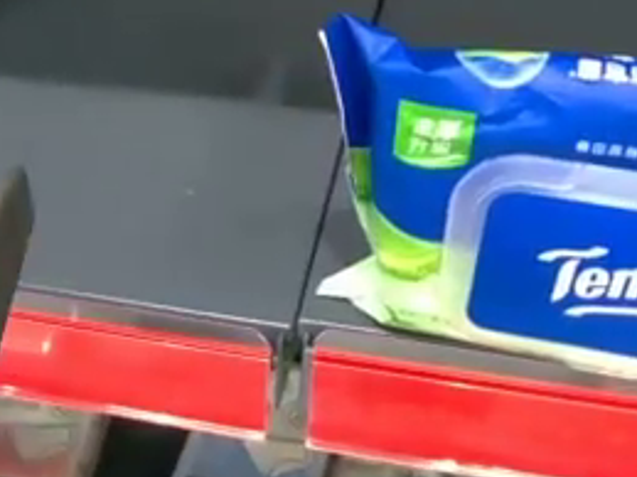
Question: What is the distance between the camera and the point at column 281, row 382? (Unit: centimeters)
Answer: 31.8 centimeters

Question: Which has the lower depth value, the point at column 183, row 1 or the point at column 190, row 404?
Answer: The point at column 190, row 404

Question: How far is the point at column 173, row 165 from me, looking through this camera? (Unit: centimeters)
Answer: 37.8 centimeters

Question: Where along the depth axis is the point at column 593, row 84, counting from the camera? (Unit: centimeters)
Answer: 22.9 centimeters

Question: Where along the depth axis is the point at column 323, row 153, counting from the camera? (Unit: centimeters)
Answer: 38.8 centimeters

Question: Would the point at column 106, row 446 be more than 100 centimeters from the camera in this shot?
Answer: No

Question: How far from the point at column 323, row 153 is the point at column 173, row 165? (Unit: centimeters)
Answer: 7.2 centimeters

